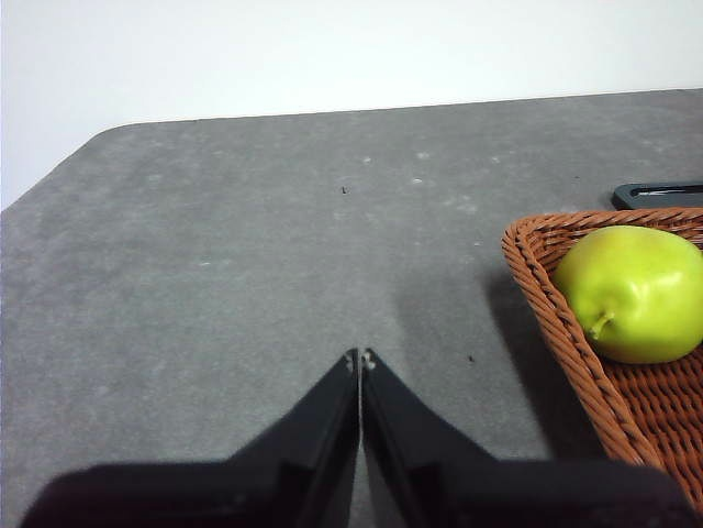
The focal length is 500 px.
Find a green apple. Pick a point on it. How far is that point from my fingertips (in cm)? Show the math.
Where the fingertips would meet: at (359, 365), depth ≈ 13.3 cm
Green apple: at (633, 293), depth ≈ 22.9 cm
Ahead = object depth - fingertip depth = 22.9 - 13.3 = 9.6 cm
Right of the fingertips ≈ 12.5 cm
Down from the fingertips ≈ -1.4 cm
Total distance = √(ahead² + right² + down²) = √(9.6² + 12.5² + (-1.4)²) = 15.8 cm
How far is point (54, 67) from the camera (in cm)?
66.7
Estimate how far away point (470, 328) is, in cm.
32.3
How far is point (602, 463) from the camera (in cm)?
5.7
